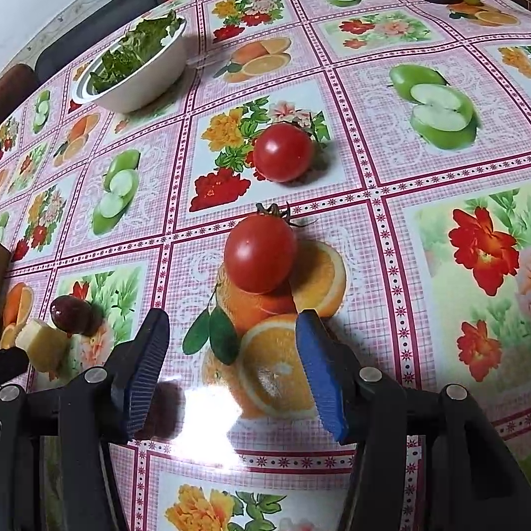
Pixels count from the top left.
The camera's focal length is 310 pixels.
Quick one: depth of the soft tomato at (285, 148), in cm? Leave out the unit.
15.2

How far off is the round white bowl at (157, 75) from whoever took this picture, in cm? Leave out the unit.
26.1

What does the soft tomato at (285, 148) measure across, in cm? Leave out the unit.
3.3

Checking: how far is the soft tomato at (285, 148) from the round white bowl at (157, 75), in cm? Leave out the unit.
18.2

